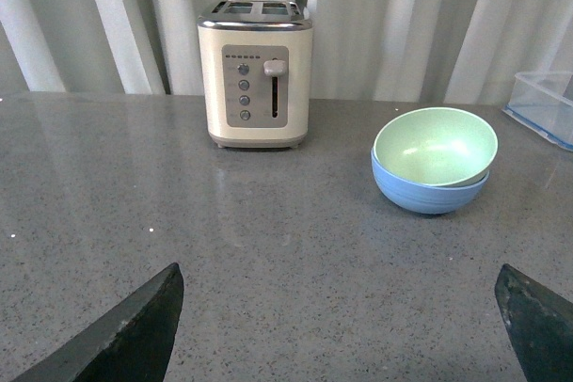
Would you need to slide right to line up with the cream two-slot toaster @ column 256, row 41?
Nope.

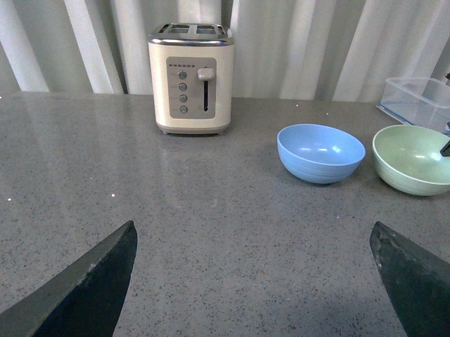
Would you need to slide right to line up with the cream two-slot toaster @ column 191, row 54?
Nope.

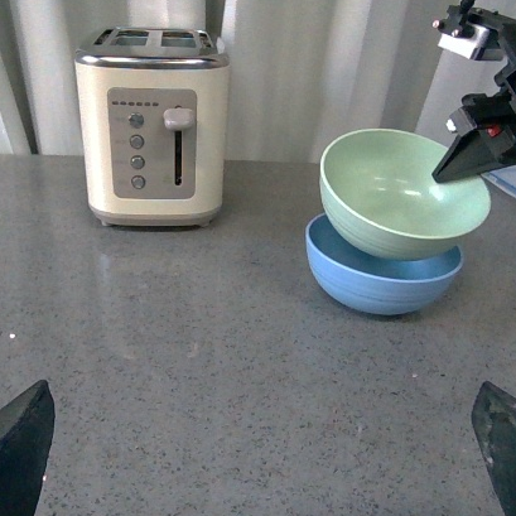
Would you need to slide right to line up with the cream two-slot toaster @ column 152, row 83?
Nope.

